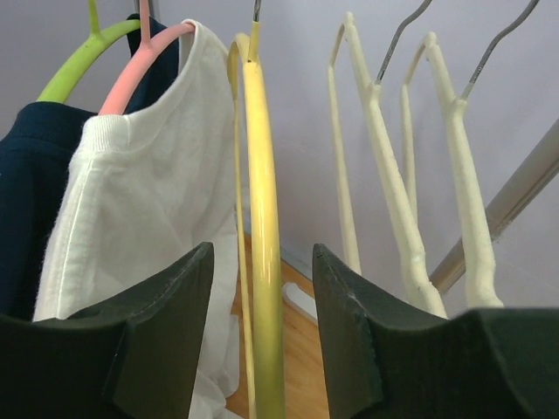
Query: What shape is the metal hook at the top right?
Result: Curved, thin rod
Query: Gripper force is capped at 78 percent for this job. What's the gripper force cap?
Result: The gripper force is capped at 78 percent.
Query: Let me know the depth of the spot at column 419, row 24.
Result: 36.0 cm.
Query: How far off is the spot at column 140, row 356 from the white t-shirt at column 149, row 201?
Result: 14.7 cm.
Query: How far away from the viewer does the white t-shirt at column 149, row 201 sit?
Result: 20.3 cm.
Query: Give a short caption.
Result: Gripper reaching among hanging clothes hangers
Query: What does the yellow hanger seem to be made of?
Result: It seems to be made of smooth plastic.
